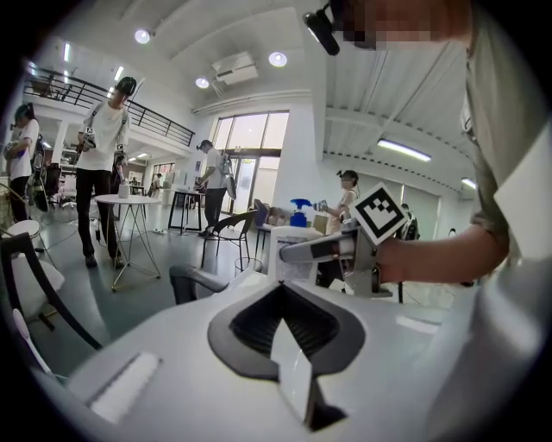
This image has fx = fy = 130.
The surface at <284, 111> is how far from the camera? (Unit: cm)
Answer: I'd say 402.6 centimetres.
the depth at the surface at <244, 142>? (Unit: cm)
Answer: That's 444.0 centimetres.
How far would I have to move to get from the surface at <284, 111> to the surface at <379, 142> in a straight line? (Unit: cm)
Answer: 378.0 centimetres or so.
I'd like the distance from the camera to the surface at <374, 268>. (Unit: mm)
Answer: I'd say 162 millimetres.
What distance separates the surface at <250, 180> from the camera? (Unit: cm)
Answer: The surface at <250, 180> sits about 442.1 centimetres away.
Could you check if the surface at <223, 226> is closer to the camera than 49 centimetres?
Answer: no
